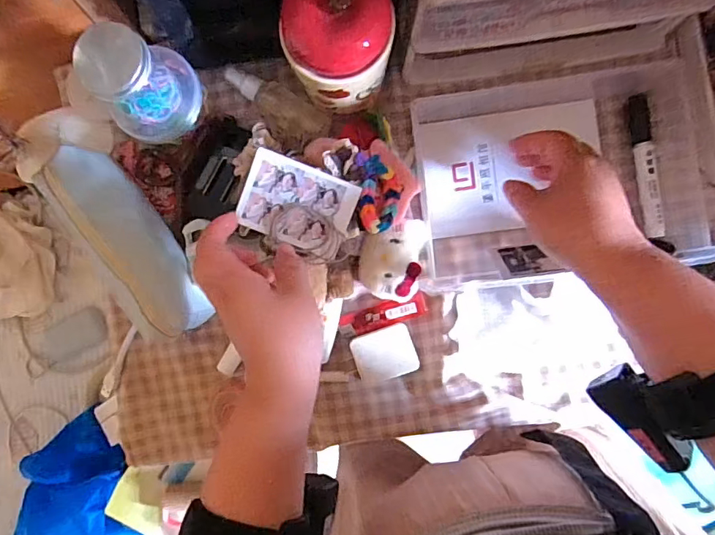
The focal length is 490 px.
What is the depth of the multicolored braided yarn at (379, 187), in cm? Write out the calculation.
Edges: (378, 154), (379, 233)
Real size: about 6.4 cm
Size in the image = sqrt((379 - 378)^2 + (233 - 154)^2) = 79 px
Depth = focal length * real size / size in the image = 490 * 6.4 / 79 = 39.7 cm
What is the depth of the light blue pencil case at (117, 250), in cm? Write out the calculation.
Edges: (59, 146), (189, 331)
Real size: about 20.7 cm
Size in the image = sqrt((189 - 59)^2 + (331 - 146)^2) = 226 px
Depth = focal length * real size / size in the image = 490 * 20.7 / 226 = 44.9 cm
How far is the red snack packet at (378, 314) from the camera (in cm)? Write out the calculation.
Edges: (339, 328), (426, 301)
Real size: about 8.7 cm
Size in the image = sqrt((426 - 339)^2 + (328 - 301)^2) = 91 px
Depth = focal length * real size / size in the image = 490 * 8.7 / 91 = 46.8 cm
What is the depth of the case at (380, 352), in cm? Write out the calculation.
Edges: (355, 364), (414, 345)
Real size: about 5.8 cm
Size in the image = sqrt((414 - 355)^2 + (364 - 345)^2) = 62 px
Depth = focal length * real size / size in the image = 490 * 5.8 / 62 = 45.8 cm
